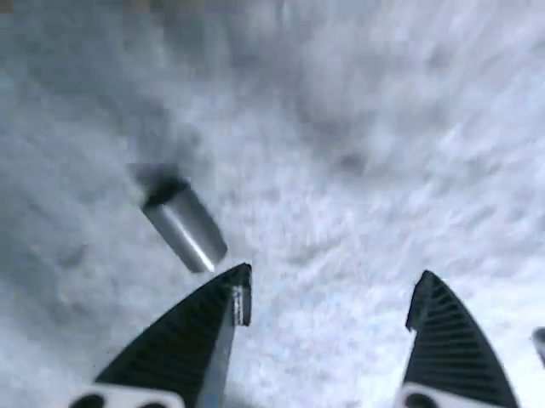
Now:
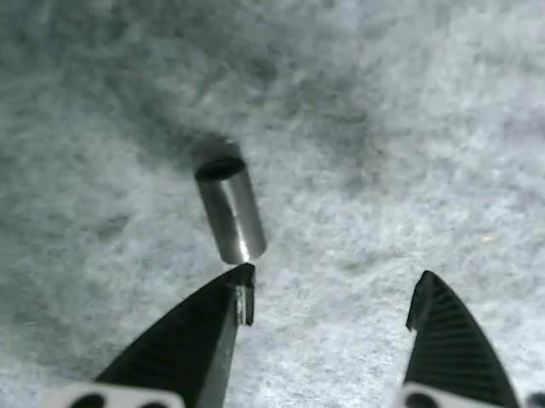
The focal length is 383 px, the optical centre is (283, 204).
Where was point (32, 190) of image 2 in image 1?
[3, 240]
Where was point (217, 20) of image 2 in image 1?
[98, 77]
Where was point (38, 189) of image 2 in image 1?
[7, 239]
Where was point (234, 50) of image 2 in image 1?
[122, 99]
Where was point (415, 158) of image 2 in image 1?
[316, 163]
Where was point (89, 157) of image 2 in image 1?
[36, 207]
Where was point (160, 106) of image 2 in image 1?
[77, 156]
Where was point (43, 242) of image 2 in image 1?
[26, 280]
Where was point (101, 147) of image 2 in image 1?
[43, 197]
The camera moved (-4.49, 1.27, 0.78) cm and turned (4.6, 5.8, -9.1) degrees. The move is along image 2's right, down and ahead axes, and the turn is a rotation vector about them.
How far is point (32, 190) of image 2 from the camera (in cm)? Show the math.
Match in image 1: (3, 240)
Lens distortion: small
Without the rotation = (3, 240) rotated by (-4.6, -5.8, 9.1) degrees = (-69, 223)
Disparity in x = -69 − 32 = -101 px
Pixels from centre = -69 − 283 = -352 px
Depth = (focal length × move right − pixels from centre × move ahead) ÷ disparity = (383 × (-4.49) − (-352) × 0.78) ÷ (-101) = (-1719.67 − (-274.56)) ÷ (-101) = -1445.11 ÷ (-101) = 14.3 cm
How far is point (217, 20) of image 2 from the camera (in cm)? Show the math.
Match in image 1: (98, 77)
Lens distortion: small
Without the rotation = (98, 77) rotated by (-4.6, -5.8, 9.1) degrees = (75, 73)
Disparity in x = 75 − 217 = -142 px
Pixels from centre = 75 − 283 = -208 px
Depth = (focal length × move right − pixels from centre × move ahead) ÷ disparity = (383 × (-4.49) − (-208) × 0.78) ÷ (-142) = (-1719.67 − (-162.24)) ÷ (-142) = -1557.43 ÷ (-142) = 11.0 cm
